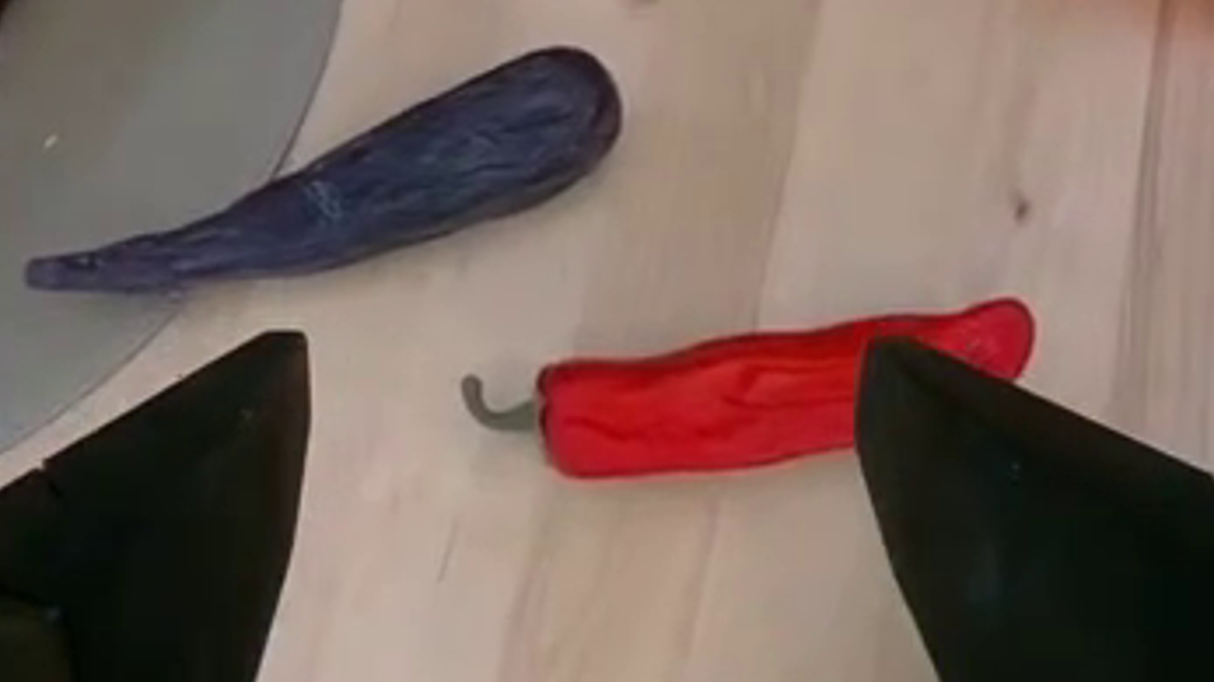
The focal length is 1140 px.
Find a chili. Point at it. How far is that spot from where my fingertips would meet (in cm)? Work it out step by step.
Where the fingertips would meet: at (576, 404), depth ≈ 11.0 cm
Chili: at (774, 396), depth ≈ 28.3 cm
Forward = object depth - fingertip depth = 28.3 - 11.0 = 17.3 cm
Right of the fingertips ≈ 6.6 cm
Down from the fingertips ≈ 2.8 cm
Straight-line distance = sqrt(forward^2 + right^2 + down^2) = sqrt(17.3^2 + 6.6^2 + 2.8^2) = 18.7 cm
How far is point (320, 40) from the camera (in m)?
0.350
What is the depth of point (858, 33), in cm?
33.2
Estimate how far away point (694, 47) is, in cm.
33.8
